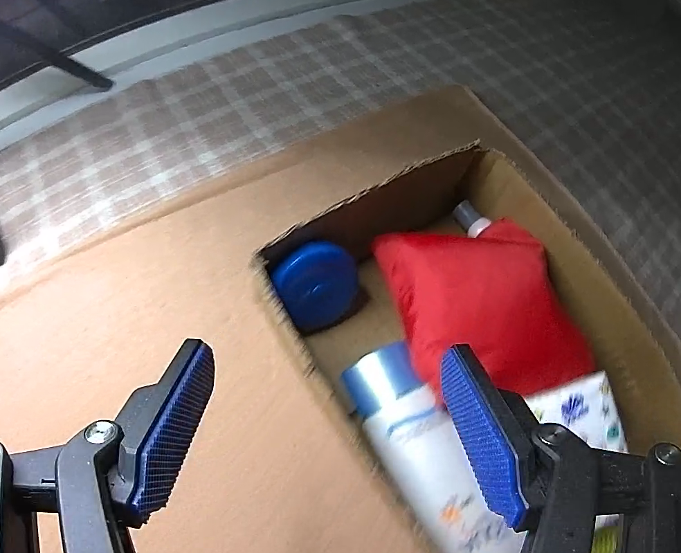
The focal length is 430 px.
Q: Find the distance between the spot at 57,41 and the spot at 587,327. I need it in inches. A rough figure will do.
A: 18in
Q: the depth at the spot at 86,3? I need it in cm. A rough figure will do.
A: 25cm
